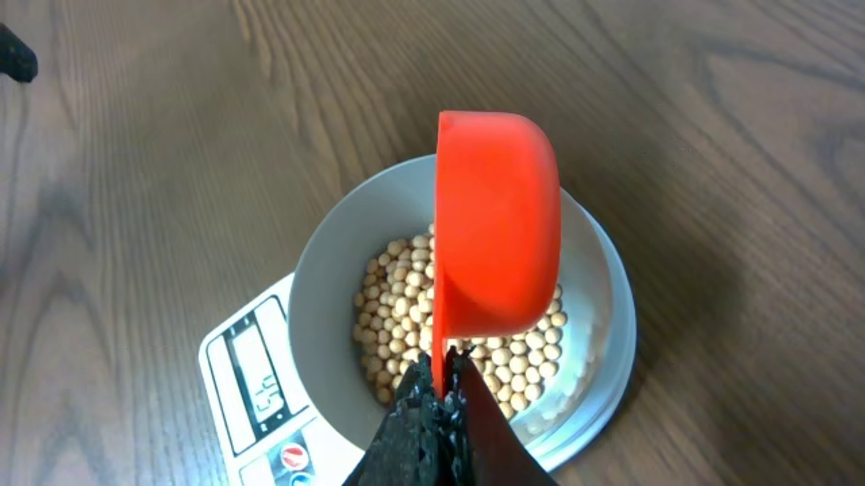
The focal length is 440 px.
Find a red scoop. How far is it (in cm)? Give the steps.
Position in the image: (496, 173)
Endpoints: (435, 253), (558, 256)
Apparent size = sqrt((558 - 435)^2 + (256 - 253)^2) = 123 px
True size: about 2.7 cm
Distance from the camera = focal length * true size / apparent size = 440 * 2.7 / 123 = 9.7 cm
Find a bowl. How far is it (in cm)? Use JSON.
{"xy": [383, 213], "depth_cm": 20.1}
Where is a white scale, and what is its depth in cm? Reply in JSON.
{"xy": [284, 447], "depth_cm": 21.6}
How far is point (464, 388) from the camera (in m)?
0.079
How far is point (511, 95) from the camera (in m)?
0.297
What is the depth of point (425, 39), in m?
0.342
